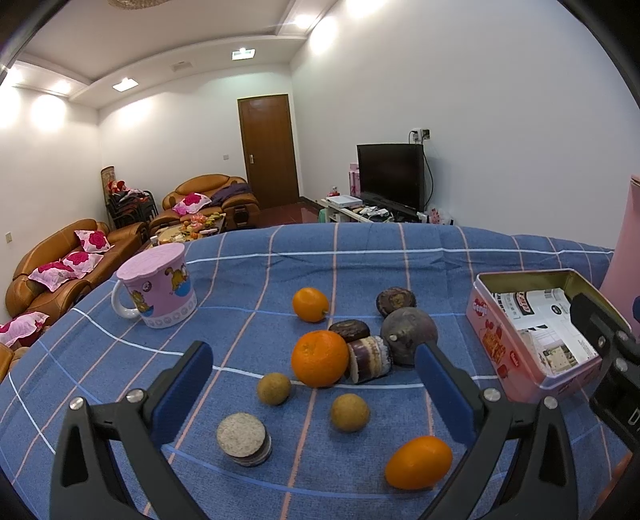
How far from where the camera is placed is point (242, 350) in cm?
22.5

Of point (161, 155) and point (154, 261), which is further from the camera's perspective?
point (161, 155)

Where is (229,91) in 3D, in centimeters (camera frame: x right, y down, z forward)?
(-141.6, -310.1, 315.6)

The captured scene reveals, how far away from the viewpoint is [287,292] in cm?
30.5

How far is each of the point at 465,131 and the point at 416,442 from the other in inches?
59.35

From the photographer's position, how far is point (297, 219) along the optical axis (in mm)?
3484

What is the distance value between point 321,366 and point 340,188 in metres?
2.902

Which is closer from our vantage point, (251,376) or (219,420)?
(219,420)

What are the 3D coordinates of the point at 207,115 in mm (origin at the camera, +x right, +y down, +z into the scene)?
(-1768, -2661, 3205)

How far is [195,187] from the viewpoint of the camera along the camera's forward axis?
10.801 ft

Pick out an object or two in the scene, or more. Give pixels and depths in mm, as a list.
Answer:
- blue checked cloth (248, 280): 331 mm
- oval orange fruit (418, 462): 93 mm
- pink lidded mug (158, 288): 246 mm
- layered roll (370, 358): 173 mm
- dark purple round fruit (408, 334): 174 mm

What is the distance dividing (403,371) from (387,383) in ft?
0.066

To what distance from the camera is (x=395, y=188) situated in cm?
161.1

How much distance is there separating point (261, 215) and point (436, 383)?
159.87 inches

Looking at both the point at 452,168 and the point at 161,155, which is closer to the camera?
the point at 452,168

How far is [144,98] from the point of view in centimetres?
261.6

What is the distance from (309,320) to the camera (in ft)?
0.837

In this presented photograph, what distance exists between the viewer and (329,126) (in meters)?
2.633
